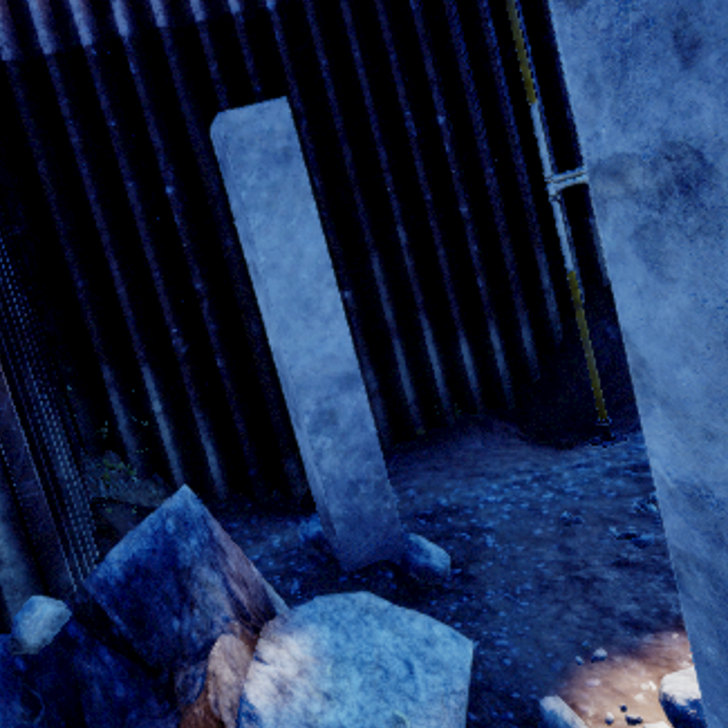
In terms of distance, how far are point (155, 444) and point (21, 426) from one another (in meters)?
4.01

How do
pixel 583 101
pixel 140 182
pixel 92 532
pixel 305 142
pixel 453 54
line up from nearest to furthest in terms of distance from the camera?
pixel 583 101 < pixel 92 532 < pixel 140 182 < pixel 305 142 < pixel 453 54

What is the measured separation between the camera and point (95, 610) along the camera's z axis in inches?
158

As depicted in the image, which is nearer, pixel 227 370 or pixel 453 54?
pixel 227 370

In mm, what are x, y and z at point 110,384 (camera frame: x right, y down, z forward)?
(-3397, 258, 9154)

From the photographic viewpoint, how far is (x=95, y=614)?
3996 mm

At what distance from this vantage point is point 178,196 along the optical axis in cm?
926

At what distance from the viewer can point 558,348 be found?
1131 cm

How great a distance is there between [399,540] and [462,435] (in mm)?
3926

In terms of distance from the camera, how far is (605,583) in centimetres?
598

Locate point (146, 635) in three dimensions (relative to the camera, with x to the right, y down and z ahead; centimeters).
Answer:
(-129, 158, 408)

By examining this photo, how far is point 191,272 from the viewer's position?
9386 mm

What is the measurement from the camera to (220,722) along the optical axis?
3791mm

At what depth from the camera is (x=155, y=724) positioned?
3769 mm

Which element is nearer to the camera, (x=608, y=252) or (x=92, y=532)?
(x=608, y=252)

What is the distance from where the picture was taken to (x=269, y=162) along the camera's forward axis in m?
5.99

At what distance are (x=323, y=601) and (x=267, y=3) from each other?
8.05 meters

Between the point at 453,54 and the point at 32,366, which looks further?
the point at 453,54

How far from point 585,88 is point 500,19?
9952mm

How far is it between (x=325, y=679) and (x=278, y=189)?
3.87m

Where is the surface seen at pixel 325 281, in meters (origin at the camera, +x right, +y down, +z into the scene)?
(-0.37, -0.73, 6.24)

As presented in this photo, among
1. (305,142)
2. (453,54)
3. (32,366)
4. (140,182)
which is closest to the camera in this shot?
(32,366)

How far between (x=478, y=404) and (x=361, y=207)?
3391mm
